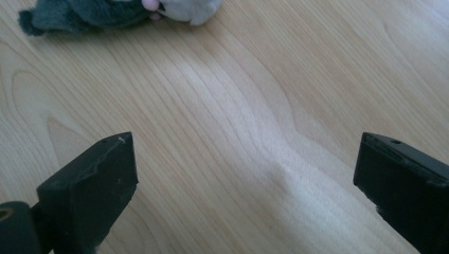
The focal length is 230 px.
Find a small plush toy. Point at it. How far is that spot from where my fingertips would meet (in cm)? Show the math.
Where the fingertips would meet: at (242, 140), depth ≈ 11.2 cm
Small plush toy: at (72, 16), depth ≈ 14.5 cm
Ahead = object depth - fingertip depth = 14.5 - 11.2 = 3.3 cm
Right of the fingertips ≈ -10.5 cm
Down from the fingertips ≈ -7.7 cm
Total distance = √(ahead² + right² + down²) = √(3.3² + (-10.5)² + (-7.7)²) = 13.4 cm
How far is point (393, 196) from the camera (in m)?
0.07
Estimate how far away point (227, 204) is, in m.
0.14
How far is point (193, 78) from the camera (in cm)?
15.7
